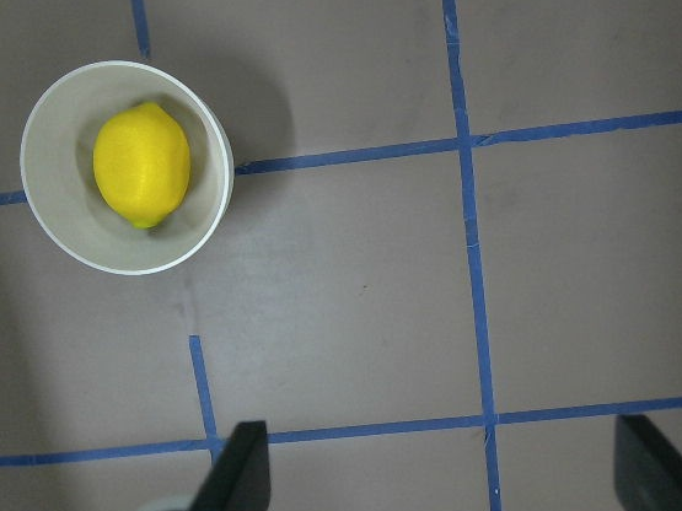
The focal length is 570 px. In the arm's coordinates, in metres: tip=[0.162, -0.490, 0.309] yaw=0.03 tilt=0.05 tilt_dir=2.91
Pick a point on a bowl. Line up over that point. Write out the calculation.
Bowl: pixel (123, 262)
Where the gripper would land: (429, 256)
Error right in the image: about -0.227 m
Error up in the image: about 0.009 m
Image right, in the arm's axes = (cos(yaw), sin(yaw)) = (cos(0.03), sin(0.03)) = (1.000, 0.030)
Image up, in the arm's axes = (-sin(yaw), cos(yaw)) = (-0.030, 1.000)
Move = error right * image right + error up * image up = -0.227 * (1.000, 0.030) + 0.009 * (-0.030, 1.000) = (-0.227, 0.002) m
New position = tip + move = (0.162, -0.490) + (-0.227, 0.002) = (-0.065, -0.488) m
Length of the move = sqrt((-0.227)^2 + 0.002^2) = 0.227 m
Lined up before moving (within 0.02 m)? 0.227 >= 0.02, so no
